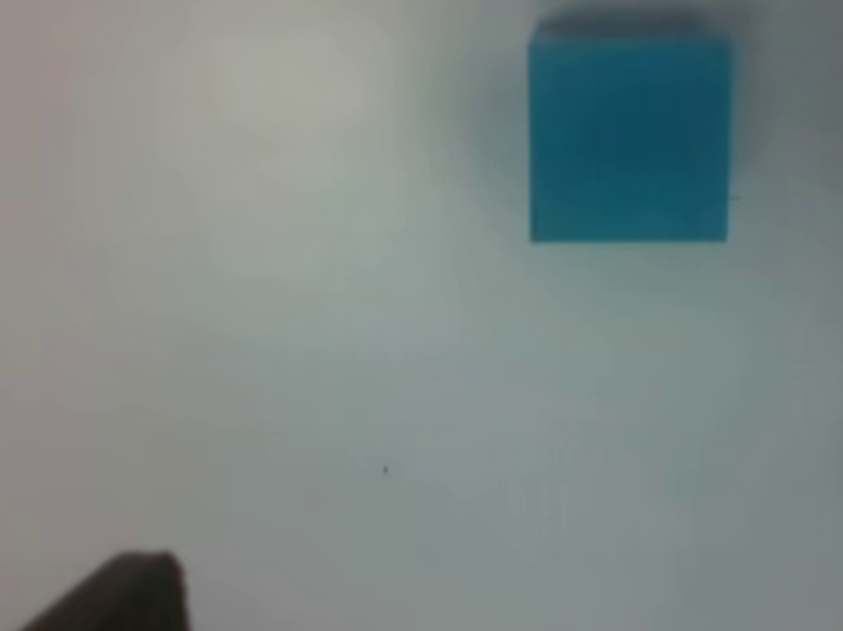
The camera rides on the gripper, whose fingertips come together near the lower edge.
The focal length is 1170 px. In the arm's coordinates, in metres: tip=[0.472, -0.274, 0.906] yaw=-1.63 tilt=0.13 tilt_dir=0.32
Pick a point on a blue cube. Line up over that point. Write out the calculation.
Blue cube: at (631, 131)
Spot straight below the gripper: (585, 242)
Gap right in the image ≈ 0.009 m
Gap up in the image ≈ 0.032 m
Image right, in the arm's axes = (cos(yaw), sin(yaw)) = (cos(-1.63), sin(-1.63)) = (-0.059, -0.998)
Image up, in the arm's axes = (-sin(yaw), cos(yaw)) = (0.998, -0.059)
Move = gap right * image right + gap up * image up = 0.009 * (-0.059, -0.998) + 0.032 * (0.998, -0.059) = (0.031, -0.011) m
New position = tip + move = (0.472, -0.274) + (0.031, -0.011) = (0.503, -0.285) m
Length of the move = sqrt(0.031^2 + (-0.011)^2) = 0.033 m
Lined up to begin with (within 0.02 m)? 0.033 >= 0.02, so no
